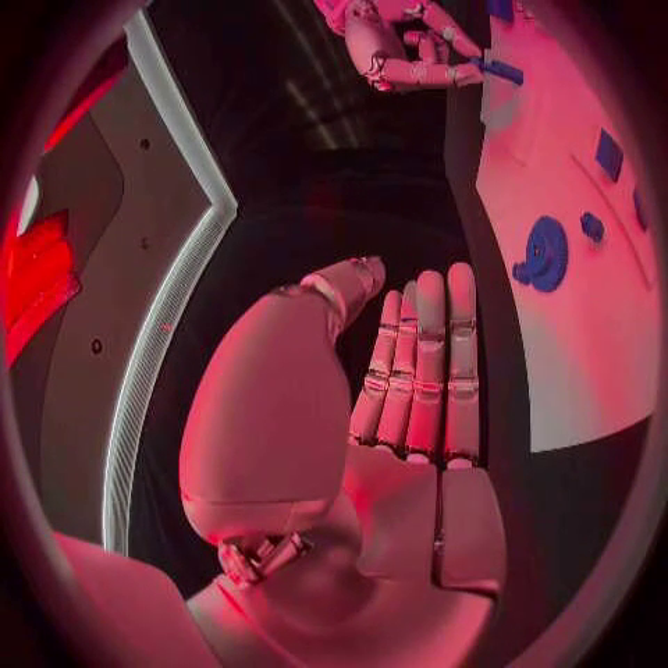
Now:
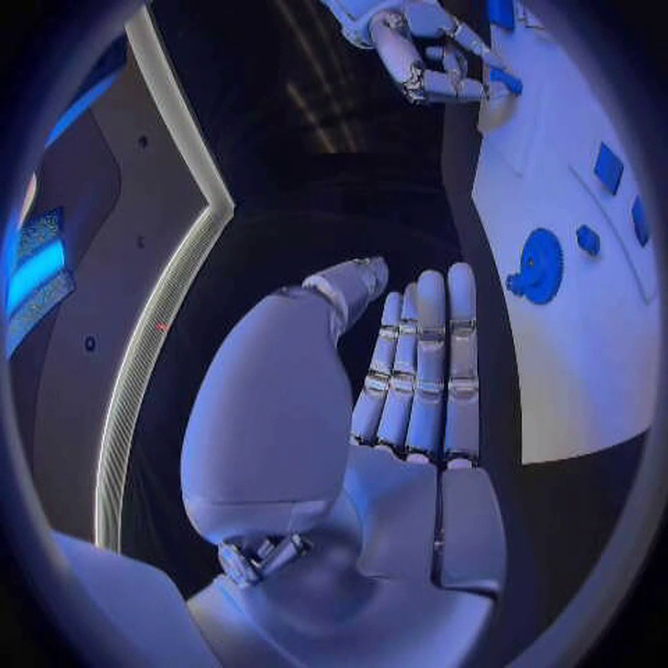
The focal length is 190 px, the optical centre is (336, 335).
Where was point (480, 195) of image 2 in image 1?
[484, 184]
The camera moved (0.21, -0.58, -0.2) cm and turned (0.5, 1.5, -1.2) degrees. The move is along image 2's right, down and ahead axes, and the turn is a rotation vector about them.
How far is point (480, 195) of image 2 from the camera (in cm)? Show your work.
Match in image 1: (484, 184)
Lens distortion: too large to triangulate
Depth ≈ 26.1 cm
